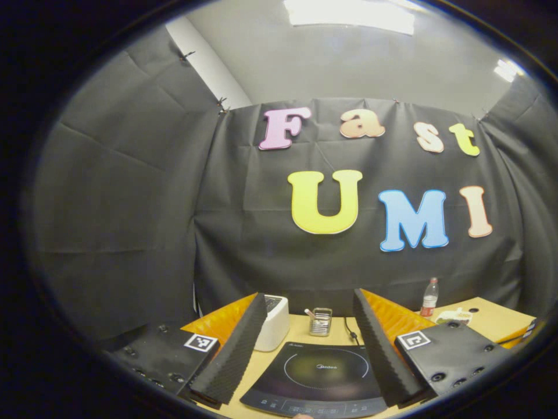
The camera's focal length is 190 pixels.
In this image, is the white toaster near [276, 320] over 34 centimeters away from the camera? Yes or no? yes
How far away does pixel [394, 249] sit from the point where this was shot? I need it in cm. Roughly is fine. about 70 centimeters
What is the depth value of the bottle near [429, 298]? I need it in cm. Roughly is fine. about 47 centimeters
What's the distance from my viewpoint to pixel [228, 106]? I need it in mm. about 1368 millimeters
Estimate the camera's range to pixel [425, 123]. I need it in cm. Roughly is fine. about 78 centimeters
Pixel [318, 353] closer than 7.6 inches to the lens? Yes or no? no
